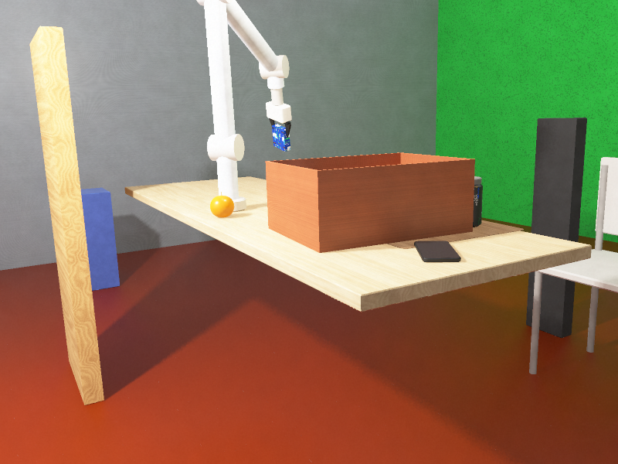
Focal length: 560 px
For my depth test, please say which of the box at (280,138) and the phone at (436,251) is the farther object. box
Is the spot at (561,420) out past 5 m from the camera? Yes or no? No.
Can you tell how far the spot at (473,197) is from the camera in metres? Leave out the unit. 1.34
Checking: how far is the phone at (436,251) from the box at (280,138) in metres? Leave out the unit. 1.15
What's the depth to the spot at (51,361) in metres? Leave out the unit. 2.52
Let me know the depth of the spot at (374,366). [metres] Leave out the unit. 2.37
